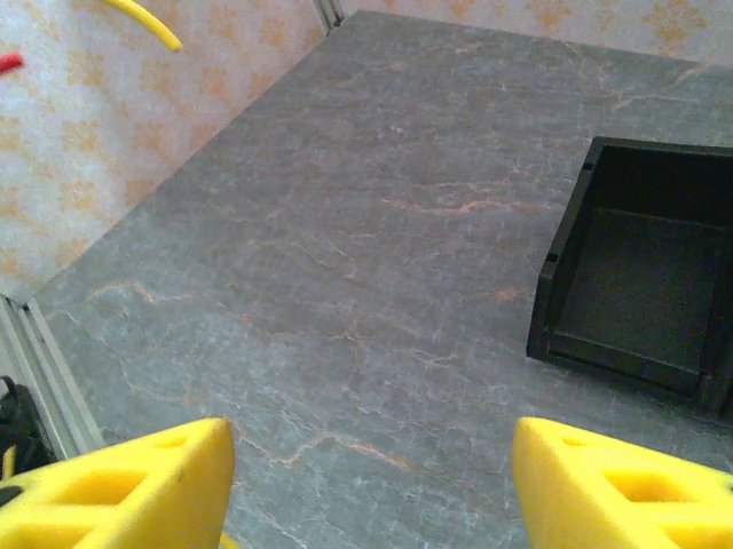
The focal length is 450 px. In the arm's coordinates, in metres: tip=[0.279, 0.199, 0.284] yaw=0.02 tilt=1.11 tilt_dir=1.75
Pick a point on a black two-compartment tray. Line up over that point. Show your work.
Black two-compartment tray: pixel (635, 296)
Going straight down, the gripper lands at: (499, 546)
Offset right in the image ≈ 0.135 m
Offset up in the image ≈ 0.166 m
Image right, in the arm's axes = (cos(yaw), sin(yaw)) = (cos(0.02), sin(0.02)) = (1.000, 0.020)
Image up, in the arm's axes = (-sin(yaw), cos(yaw)) = (-0.020, 1.000)
Move = offset right × image right + offset up × image up = 0.135 × (1.000, 0.020) + 0.166 × (-0.020, 1.000) = (0.132, 0.169) m
Goal = tip + move = (0.279, 0.199) + (0.132, 0.169) = (0.411, 0.368) m
Distance to move = √(0.132² + 0.169²) = 0.214 m
Lined up to begin with (within 0.02 m)? 0.214 ≥ 0.02, so no
